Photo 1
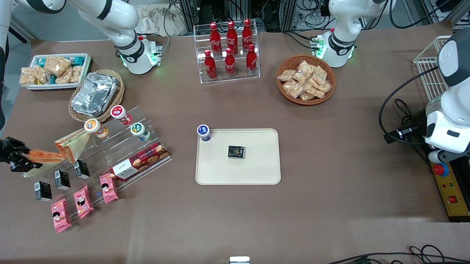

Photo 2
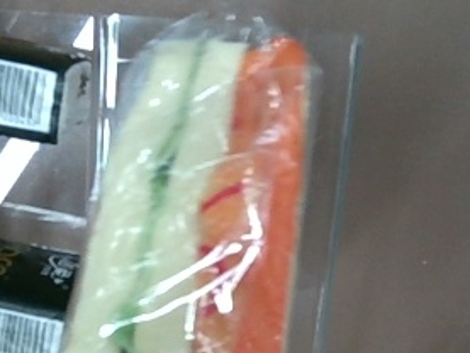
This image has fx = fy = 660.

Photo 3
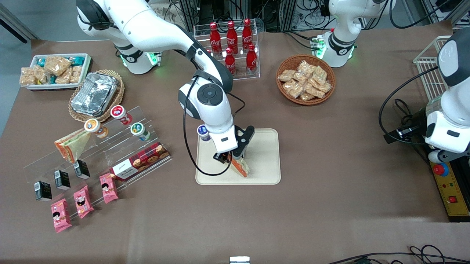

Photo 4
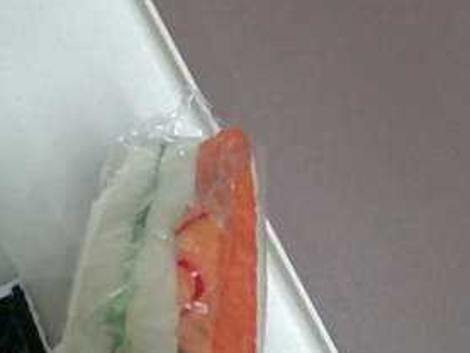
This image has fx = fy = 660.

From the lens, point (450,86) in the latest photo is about 364 mm away.
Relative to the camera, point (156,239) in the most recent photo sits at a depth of 161 mm.
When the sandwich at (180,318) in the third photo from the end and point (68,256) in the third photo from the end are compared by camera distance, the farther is point (68,256) in the third photo from the end.
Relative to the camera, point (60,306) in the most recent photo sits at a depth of 313 mm.
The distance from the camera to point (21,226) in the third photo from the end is 355 mm.
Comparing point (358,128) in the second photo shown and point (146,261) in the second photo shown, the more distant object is point (358,128) in the second photo shown.
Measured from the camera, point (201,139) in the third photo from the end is 153 mm away.
